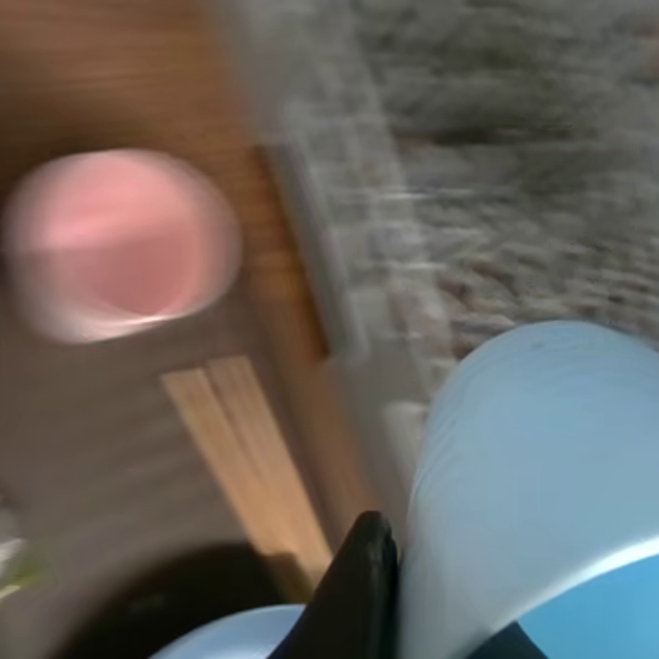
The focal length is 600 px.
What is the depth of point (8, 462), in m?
0.277
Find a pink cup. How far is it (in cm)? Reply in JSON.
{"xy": [116, 246], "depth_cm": 26.0}
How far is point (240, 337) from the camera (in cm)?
35.9
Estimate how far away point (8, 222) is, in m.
0.298
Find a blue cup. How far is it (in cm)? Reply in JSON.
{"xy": [641, 478], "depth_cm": 6.0}
